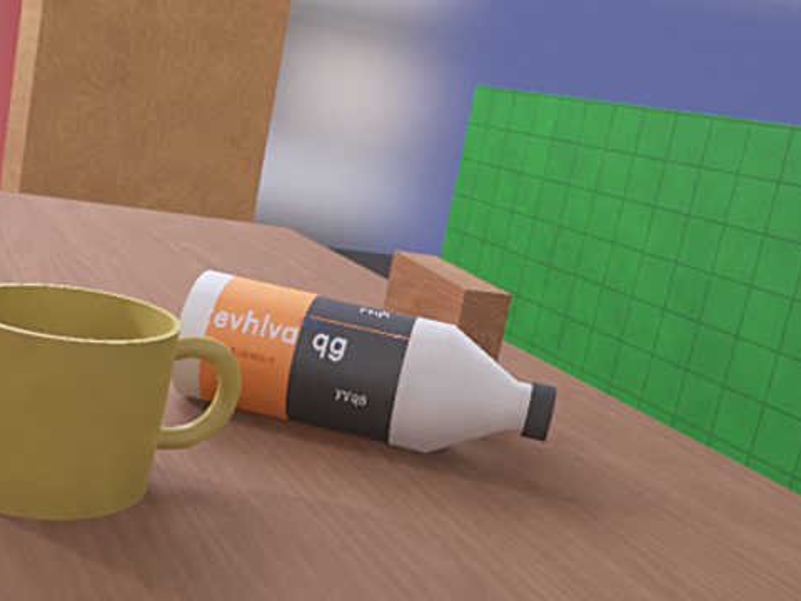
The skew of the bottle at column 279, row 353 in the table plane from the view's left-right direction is 8 deg.
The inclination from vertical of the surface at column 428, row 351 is 45 deg.
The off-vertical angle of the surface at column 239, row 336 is 21 deg.
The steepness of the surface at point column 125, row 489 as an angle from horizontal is 86 deg.
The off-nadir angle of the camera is 79 deg.
